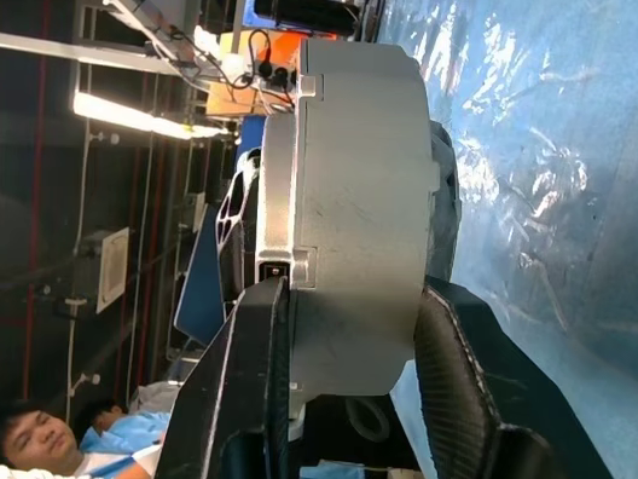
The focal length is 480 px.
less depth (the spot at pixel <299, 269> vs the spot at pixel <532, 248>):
The spot at pixel <299, 269>.
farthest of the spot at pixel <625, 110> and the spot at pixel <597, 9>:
The spot at pixel <597, 9>.
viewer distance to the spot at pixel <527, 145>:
238 mm.
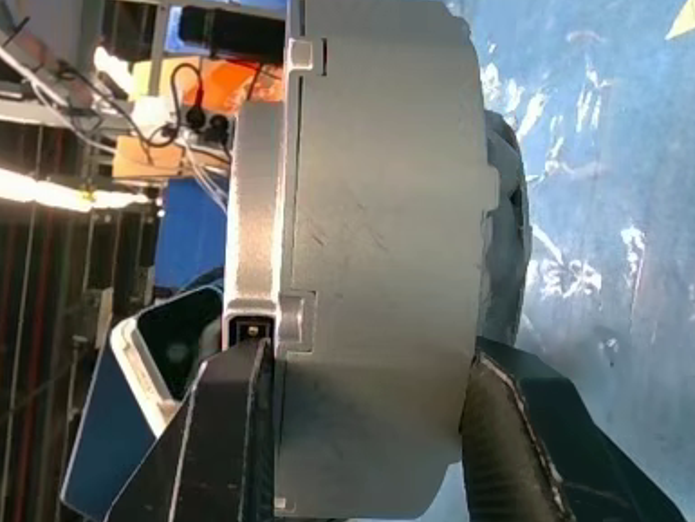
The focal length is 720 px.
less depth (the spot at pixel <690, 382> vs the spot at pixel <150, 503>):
The spot at pixel <150, 503>.
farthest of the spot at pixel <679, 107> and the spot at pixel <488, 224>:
The spot at pixel <679, 107>.
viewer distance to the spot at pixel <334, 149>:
94 mm.
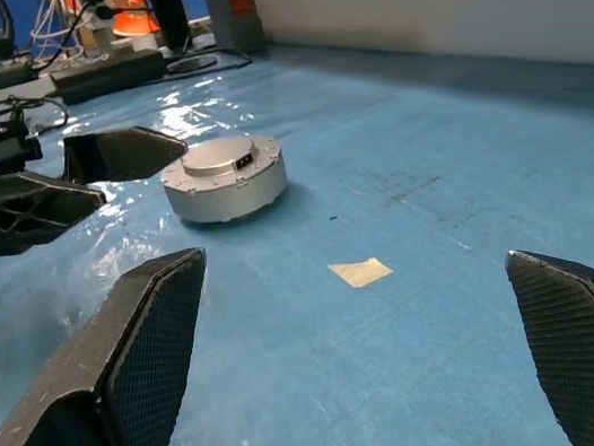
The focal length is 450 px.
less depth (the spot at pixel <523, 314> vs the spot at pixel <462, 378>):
The spot at pixel <523, 314>.
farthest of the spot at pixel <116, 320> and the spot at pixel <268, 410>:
The spot at pixel <268, 410>.
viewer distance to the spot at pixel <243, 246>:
300 mm.
